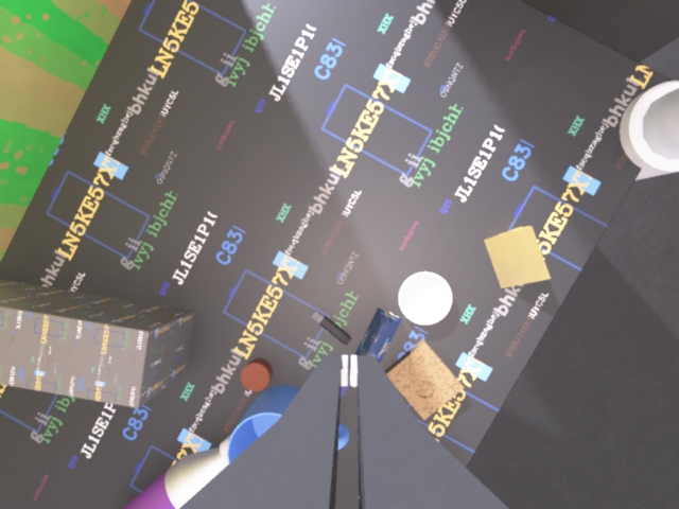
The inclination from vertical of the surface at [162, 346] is 0°.
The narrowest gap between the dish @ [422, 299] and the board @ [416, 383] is 2 cm.
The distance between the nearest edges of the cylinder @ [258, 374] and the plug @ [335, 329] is 7 cm.
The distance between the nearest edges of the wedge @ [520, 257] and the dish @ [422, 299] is 6 cm.
